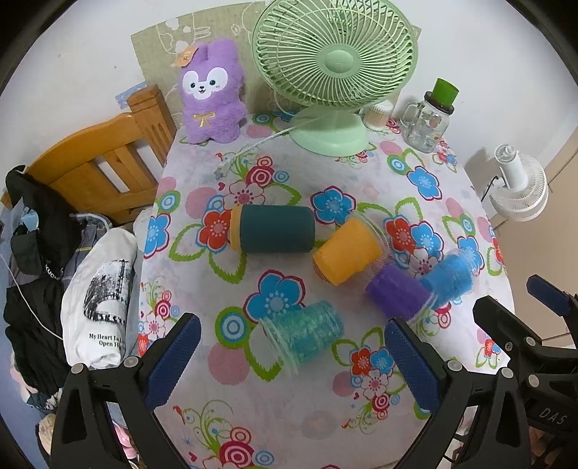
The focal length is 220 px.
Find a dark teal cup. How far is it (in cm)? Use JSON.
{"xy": [275, 233], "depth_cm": 28.0}
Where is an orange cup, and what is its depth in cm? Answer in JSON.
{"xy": [347, 253], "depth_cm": 26.1}
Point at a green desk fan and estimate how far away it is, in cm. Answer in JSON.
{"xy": [332, 72], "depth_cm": 20.4}
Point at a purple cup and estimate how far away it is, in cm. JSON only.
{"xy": [397, 296], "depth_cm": 24.1}
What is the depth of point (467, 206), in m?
0.369
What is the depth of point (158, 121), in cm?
36.9
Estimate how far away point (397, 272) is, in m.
0.258
